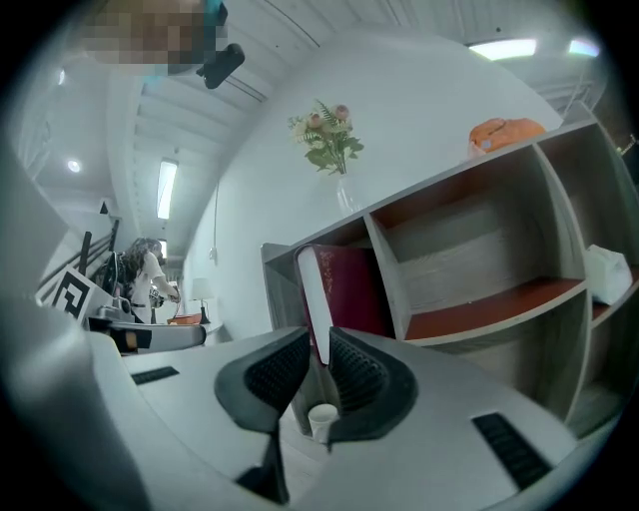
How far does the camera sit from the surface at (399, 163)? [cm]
Around 32.3 centimetres.
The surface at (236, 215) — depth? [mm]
Around 950 millimetres.
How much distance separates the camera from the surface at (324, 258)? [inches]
Around 7.2 inches.
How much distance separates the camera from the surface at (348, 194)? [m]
Around 0.313 metres.
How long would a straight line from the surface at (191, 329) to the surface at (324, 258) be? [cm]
Around 17.6 centimetres.
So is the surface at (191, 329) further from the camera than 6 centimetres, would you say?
Yes.
